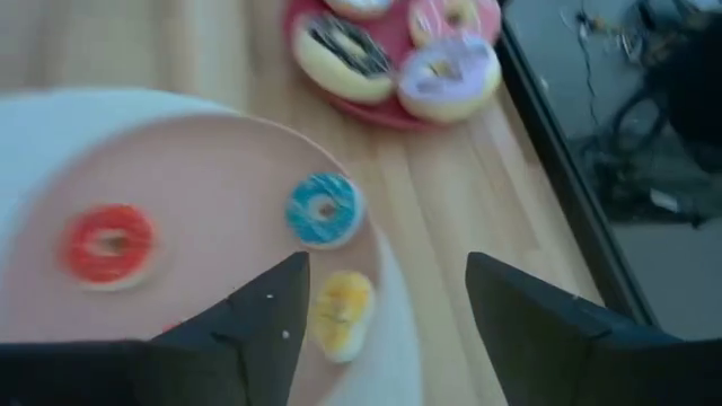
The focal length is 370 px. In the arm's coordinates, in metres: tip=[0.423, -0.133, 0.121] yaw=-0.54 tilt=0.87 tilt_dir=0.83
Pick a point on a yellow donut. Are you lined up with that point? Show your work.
Yellow donut: at (341, 310)
Where the gripper would land if lowered vertically: (339, 322)
Offset right in the image ~ 0.001 m
Offset up in the image ~ 0.006 m
Image right, in the arm's axes = (cos(yaw), sin(yaw)) = (cos(-0.54), sin(-0.54)) = (0.858, -0.514)
Image up, in the arm's axes = (-sin(yaw), cos(yaw)) = (0.514, 0.858)
Move = offset right * image right + offset up * image up = 0.001 * (0.858, -0.514) + 0.006 * (0.514, 0.858) = (0.004, 0.005) m
Goal = tip + move = (0.423, -0.133) + (0.004, 0.005) = (0.427, -0.128) m
Distance to move = sqrt(0.004**2 + 0.005**2) = 0.006 m
Lined up (within 0.02 m)? 0.006 < 0.02, so yes
